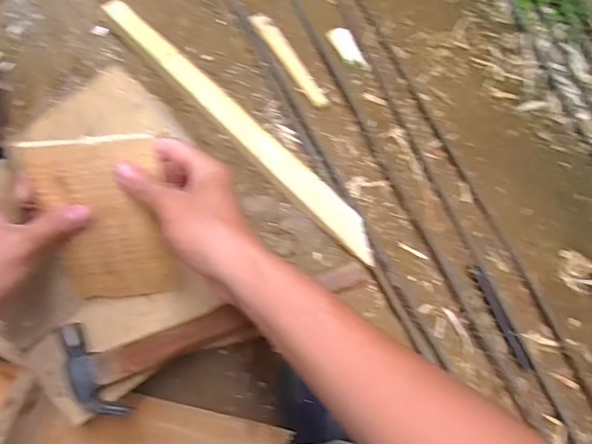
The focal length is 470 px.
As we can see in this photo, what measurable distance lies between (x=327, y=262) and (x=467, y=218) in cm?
19.4

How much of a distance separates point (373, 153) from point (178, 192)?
359 mm

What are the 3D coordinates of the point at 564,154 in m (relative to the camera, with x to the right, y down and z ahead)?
(0.362, -0.092, 0.635)

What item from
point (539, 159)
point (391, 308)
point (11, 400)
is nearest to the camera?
point (11, 400)

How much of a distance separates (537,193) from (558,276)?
111 mm

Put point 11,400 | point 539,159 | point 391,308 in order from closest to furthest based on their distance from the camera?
1. point 11,400
2. point 391,308
3. point 539,159

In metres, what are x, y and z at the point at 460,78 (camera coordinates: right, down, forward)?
(0.230, -0.201, 0.658)

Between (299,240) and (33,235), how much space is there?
29.6 cm

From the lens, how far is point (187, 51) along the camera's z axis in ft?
1.910

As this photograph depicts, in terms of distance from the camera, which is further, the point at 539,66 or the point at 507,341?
the point at 539,66

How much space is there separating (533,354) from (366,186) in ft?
0.946

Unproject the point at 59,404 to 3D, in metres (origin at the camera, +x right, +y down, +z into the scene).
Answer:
(-0.220, 0.170, 0.437)

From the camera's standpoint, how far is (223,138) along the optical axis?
1.867ft

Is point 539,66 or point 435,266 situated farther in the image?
point 539,66

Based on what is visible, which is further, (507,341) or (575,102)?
(575,102)

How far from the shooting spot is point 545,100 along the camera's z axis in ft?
2.149

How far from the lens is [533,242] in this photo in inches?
23.20

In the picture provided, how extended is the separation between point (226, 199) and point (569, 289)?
0.485m

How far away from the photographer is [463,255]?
594mm

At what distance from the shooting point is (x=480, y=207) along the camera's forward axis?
610mm

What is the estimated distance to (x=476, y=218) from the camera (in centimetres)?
60.6

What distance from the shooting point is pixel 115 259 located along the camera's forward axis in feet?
1.364

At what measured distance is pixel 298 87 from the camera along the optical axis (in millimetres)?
619
